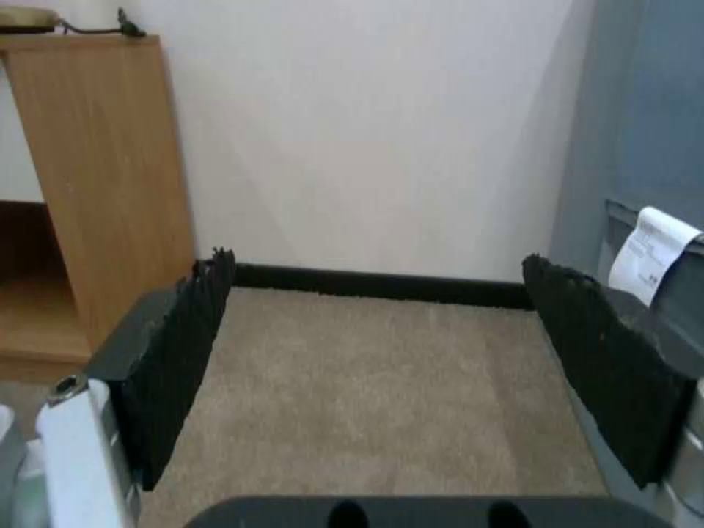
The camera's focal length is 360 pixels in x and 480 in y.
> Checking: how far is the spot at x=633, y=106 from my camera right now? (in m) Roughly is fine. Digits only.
0.52
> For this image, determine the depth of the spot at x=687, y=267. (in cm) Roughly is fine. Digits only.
35
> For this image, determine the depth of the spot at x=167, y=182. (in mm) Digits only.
756
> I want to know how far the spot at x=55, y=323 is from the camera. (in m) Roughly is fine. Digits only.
0.67
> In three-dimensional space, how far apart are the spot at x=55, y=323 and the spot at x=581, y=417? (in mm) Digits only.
953
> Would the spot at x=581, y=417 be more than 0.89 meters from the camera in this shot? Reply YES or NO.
NO.
